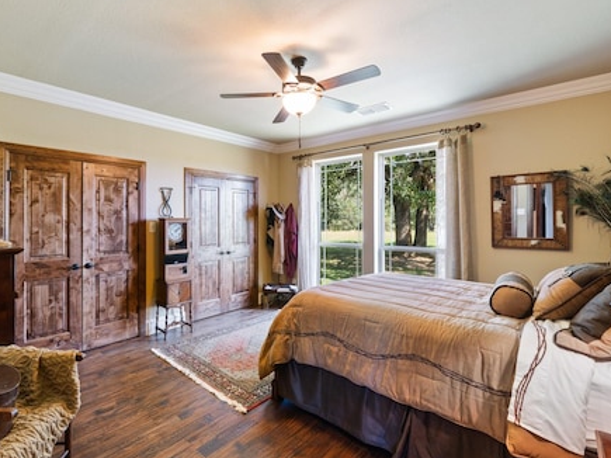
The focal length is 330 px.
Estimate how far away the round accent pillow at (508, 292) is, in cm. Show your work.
Edges: (512, 271), (512, 318)
Real size ~ 26.8 cm
Apparent size = 318 - 271 = 47 px
Distance from the camera = focal length * real size / apparent size = 330 * 26.8 / 47 = 188.2 cm
